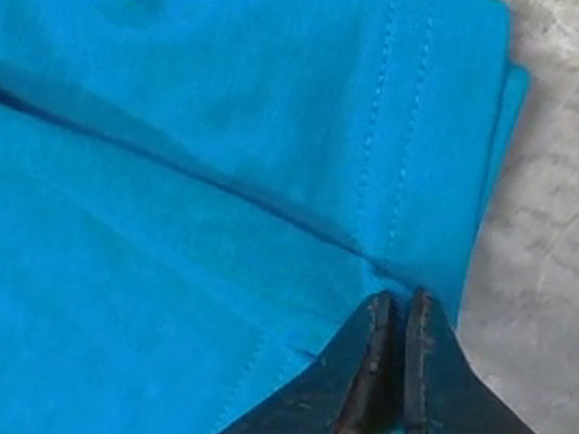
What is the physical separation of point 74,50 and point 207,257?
4.5 centimetres

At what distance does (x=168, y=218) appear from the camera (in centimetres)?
17.0

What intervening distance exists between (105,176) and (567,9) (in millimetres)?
92

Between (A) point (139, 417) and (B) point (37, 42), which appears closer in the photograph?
(B) point (37, 42)

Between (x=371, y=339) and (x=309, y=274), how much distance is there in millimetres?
51

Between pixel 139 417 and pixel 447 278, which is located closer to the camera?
pixel 447 278

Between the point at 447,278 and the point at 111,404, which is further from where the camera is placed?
the point at 111,404

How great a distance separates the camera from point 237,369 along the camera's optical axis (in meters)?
0.178

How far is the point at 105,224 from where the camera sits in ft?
0.568

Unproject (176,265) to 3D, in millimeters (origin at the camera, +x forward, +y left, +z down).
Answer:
(173, 21, 10)

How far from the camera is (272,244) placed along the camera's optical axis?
168 millimetres

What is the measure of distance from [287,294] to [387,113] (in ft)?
0.134

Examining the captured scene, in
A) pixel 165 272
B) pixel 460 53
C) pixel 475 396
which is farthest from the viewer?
pixel 165 272

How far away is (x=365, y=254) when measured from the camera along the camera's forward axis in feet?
0.542

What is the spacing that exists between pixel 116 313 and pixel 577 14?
0.353ft

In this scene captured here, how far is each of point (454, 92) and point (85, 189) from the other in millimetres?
73

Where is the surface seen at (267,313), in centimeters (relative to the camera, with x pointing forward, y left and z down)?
(17.3, 0.4, 1.9)

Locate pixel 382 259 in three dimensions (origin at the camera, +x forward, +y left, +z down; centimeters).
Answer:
(16.4, -1.8, 0.8)

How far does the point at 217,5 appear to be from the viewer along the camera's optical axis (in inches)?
6.11

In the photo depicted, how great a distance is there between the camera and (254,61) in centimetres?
15.7

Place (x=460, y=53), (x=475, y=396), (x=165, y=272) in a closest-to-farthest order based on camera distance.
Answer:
(x=475, y=396)
(x=460, y=53)
(x=165, y=272)

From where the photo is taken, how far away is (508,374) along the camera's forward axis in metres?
0.173

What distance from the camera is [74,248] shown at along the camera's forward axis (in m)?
0.176
